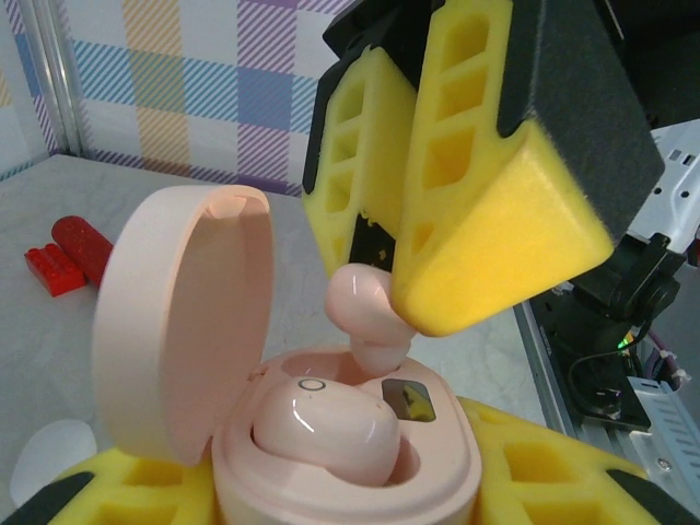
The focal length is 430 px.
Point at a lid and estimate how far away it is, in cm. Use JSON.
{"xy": [186, 300], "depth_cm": 6.4}
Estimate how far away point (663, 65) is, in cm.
9.9
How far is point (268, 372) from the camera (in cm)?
8.1
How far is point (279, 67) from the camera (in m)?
0.650
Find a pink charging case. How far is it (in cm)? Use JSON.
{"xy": [205, 382], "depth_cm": 6.6}
